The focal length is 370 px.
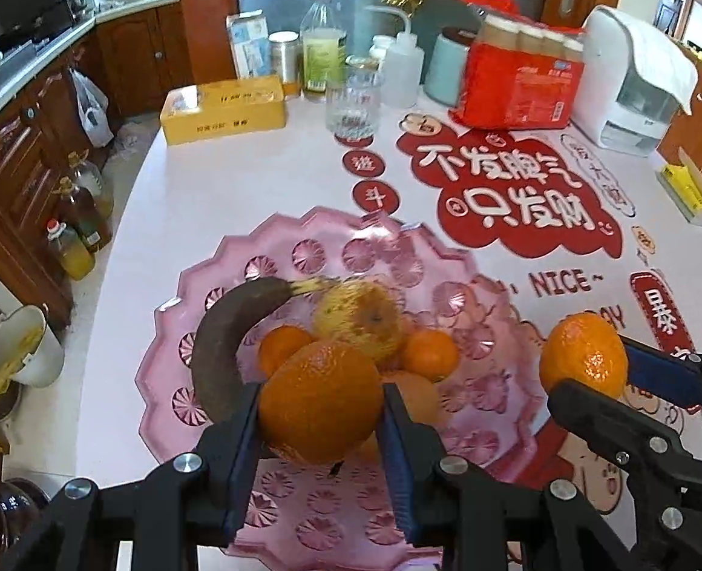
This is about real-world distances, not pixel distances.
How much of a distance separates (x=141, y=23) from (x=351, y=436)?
6.996ft

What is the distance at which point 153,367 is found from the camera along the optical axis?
22.7cm

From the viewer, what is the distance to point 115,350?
29.0 centimetres

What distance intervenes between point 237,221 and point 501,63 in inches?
17.74

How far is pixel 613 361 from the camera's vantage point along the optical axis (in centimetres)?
11.4

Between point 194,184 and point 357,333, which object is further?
point 194,184

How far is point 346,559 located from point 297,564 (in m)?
0.028

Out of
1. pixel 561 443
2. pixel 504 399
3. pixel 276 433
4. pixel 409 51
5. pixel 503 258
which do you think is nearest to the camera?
pixel 276 433

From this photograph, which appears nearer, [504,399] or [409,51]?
[504,399]

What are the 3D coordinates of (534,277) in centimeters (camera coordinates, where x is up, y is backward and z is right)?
(1.0, -38.5, 20.7)

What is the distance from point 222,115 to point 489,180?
38.5 cm

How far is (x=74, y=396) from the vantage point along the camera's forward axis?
911 millimetres

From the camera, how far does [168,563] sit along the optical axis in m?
0.044

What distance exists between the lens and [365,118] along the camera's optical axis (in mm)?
492

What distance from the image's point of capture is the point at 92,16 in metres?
1.217

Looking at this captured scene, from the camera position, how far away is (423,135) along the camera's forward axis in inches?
20.88

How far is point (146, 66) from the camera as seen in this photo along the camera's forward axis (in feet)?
5.024

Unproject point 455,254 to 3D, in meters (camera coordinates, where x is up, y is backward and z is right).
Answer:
(0.026, -0.298, 0.087)

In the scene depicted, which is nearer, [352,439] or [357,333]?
[352,439]

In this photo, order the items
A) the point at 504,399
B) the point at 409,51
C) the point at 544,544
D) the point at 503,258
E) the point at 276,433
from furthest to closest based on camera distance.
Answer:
the point at 409,51
the point at 503,258
the point at 504,399
the point at 276,433
the point at 544,544

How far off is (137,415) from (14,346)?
43.71 inches

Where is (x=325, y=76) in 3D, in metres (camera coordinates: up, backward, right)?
(0.328, -0.519, -0.032)

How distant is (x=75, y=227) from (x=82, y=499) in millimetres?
1484
